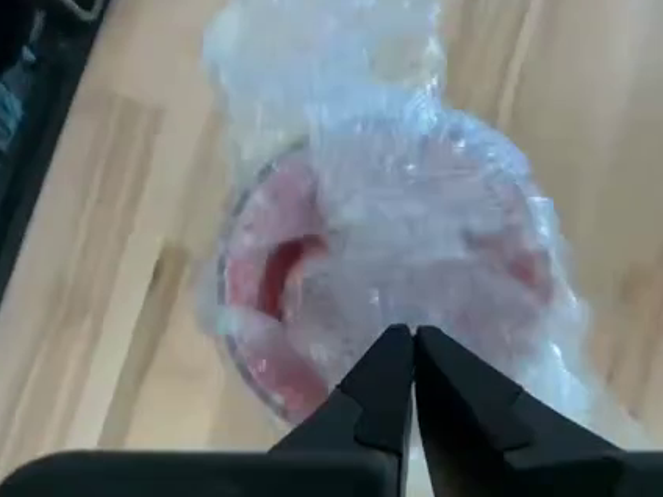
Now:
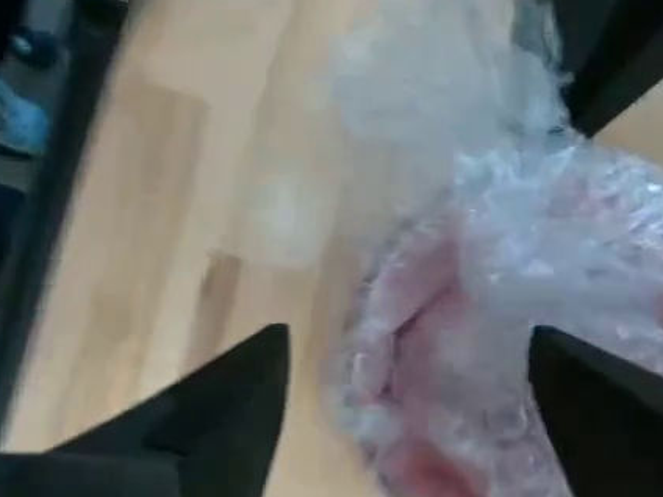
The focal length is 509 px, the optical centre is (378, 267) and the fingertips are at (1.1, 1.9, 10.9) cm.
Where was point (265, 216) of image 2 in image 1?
[211, 211]
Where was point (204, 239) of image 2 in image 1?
[153, 234]
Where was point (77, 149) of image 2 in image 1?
[47, 149]
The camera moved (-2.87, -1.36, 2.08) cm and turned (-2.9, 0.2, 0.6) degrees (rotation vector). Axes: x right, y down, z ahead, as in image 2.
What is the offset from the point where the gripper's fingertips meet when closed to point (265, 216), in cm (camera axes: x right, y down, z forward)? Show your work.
Same point in image 1: (211, 211)
Lens distortion: small
Corrected for the turn = (211, 211) rotated by (2.9, -0.2, -0.6) degrees = (207, 186)
Shift in x = 207 - 265 = -58 px
Pixels from centre = 207 - 378 = -171 px
Depth = (focal length * move right - pixels from centre * move ahead) / shift = (509 * (-2.87) - (-171) * 2.08) / (-58) = (-1460.83 - (-355.68)) / (-58) = -1105.15 / (-58) = 19.1 cm
Right of the camera = (x - centre x) * depth / focal length = (265 - 378) * 19.1 / 509 = -4.2 cm
Down from the camera = (y - centre y) * depth / focal length = (216 - 267) * 19.1 / 509 = -1.9 cm
From the fingertips = (right, down, depth) - fingertips = (-4.2, -1.9, 19.1) - (1.1, 1.9, 10.9) = (-5.3, -3.8, 8.2) cm
Between the fingers? no
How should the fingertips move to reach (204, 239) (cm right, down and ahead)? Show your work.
Same point in image 1: (153, 234)
Lens distortion: small
Corrected for the turn = (153, 234) rotated by (2.9, -0.2, -0.6) degrees = (149, 210)
Shift in x = 149 - 204 = -55 px
Pixels from centre = 149 - 378 = -229 px
Depth = (focal length * move right - pixels from centre * move ahead) / shift = (509 * (-2.87) - (-229) * 2.08) / (-55) = (-1460.83 - (-476.32)) / (-55) = -984.51 / (-55) = 17.9 cm
Right of the camera = (x - centre x) * depth / focal length = (204 - 378) * 17.9 / 509 = -6.1 cm
Down from the camera = (y - centre y) * depth / focal length = (239 - 267) * 17.9 / 509 = -1.0 cm
From the fingertips = (right, down, depth) - fingertips = (-6.1, -1.0, 17.9) - (1.1, 1.9, 10.9) = (-7.2, -2.9, 7.0) cm
Between the fingers? no
